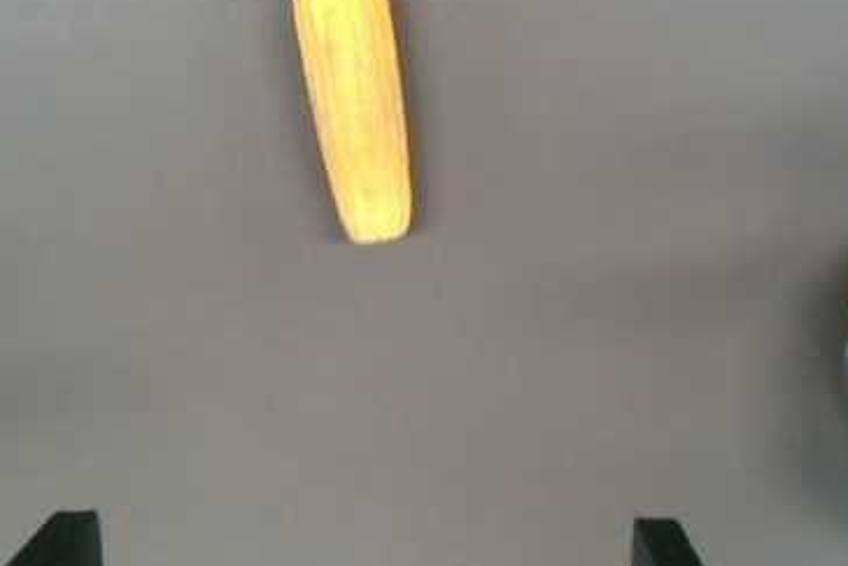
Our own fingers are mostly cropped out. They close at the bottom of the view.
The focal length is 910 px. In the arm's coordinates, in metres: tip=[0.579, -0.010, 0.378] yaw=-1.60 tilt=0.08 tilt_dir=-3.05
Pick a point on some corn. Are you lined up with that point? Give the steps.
Corn: pixel (343, 15)
Where the gripper would land: (402, 192)
Gap right in the image ≈ -0.029 m
Gap up in the image ≈ 0.098 m
Image right, in the arm's axes = (cos(yaw), sin(yaw)) = (cos(-1.60), sin(-1.60)) = (-0.029, -1.000)
Image up, in the arm's axes = (-sin(yaw), cos(yaw)) = (1.000, -0.029)
Move = gap right × image right + gap up × image up = -0.029 × (-0.029, -1.000) + 0.098 × (1.000, -0.029) = (0.099, 0.026) m
New position = tip + move = (0.579, -0.010) + (0.099, 0.026) = (0.678, 0.016) m
Distance to move = √(0.099² + 0.026²) = 0.102 m
Lined up (within 0.02 m)? 0.102 ≥ 0.02, so no
